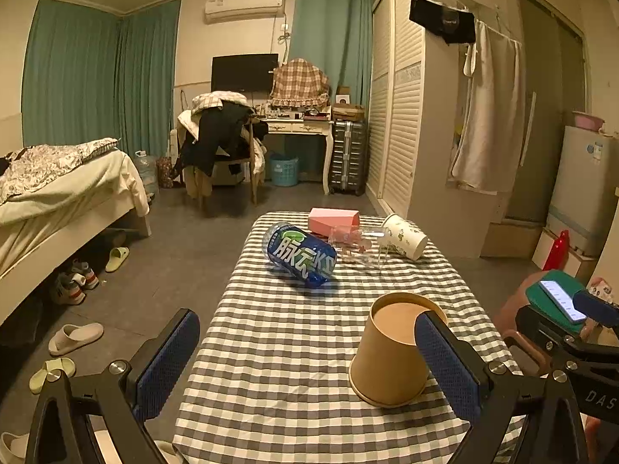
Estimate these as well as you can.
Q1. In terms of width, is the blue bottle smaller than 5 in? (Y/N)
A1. Y

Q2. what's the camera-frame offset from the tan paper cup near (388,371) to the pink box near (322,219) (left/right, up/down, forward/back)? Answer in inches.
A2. 1.6 in left / 5.9 in up / 12.9 in forward

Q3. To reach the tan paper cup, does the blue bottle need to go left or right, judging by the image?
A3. Right

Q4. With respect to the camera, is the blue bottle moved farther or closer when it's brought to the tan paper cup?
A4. Closer

